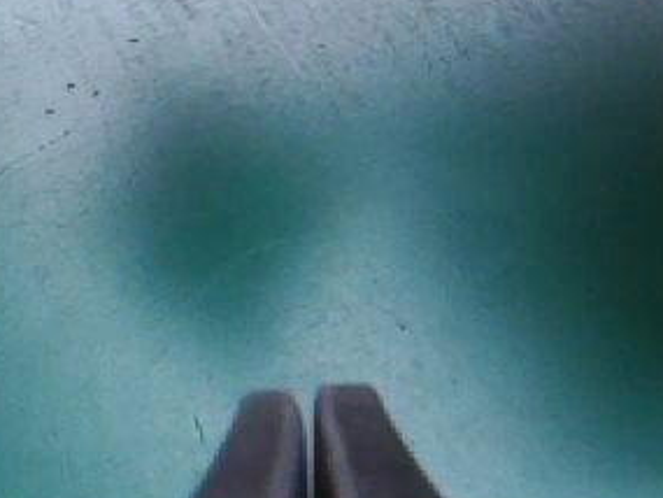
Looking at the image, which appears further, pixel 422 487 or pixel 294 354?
pixel 294 354

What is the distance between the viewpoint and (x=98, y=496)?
0.30 m

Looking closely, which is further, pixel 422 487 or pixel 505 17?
pixel 505 17

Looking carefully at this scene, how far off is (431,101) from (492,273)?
73 millimetres

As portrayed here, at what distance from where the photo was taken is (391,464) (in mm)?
99

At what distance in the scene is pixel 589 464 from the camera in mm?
297

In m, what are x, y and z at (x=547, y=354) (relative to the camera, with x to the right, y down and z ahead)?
(0.058, 0.028, 0.316)

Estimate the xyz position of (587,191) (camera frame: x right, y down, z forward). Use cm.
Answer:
(7.7, -1.7, 35.0)

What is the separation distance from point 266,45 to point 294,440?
312mm

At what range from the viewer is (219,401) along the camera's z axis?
316 mm

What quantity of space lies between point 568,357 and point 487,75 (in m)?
0.11

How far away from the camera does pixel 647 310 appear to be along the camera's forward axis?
0.32 meters

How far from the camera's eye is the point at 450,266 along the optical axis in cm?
33.7

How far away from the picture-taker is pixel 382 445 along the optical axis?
0.10 m

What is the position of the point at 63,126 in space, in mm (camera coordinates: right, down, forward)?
(-91, -42, 386)

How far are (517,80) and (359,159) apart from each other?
0.202 ft

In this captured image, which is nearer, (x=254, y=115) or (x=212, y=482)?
(x=212, y=482)

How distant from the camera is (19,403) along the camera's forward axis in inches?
12.61

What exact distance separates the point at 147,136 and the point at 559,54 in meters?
0.14

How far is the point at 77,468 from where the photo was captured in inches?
12.09

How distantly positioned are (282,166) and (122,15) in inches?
4.00
